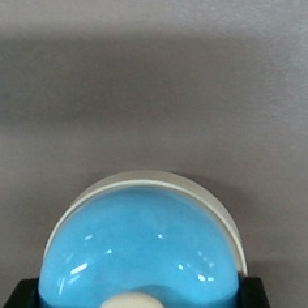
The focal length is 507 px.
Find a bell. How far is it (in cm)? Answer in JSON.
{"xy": [140, 303], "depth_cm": 12.2}
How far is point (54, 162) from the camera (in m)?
0.163
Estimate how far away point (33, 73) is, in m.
0.161
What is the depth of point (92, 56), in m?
0.159
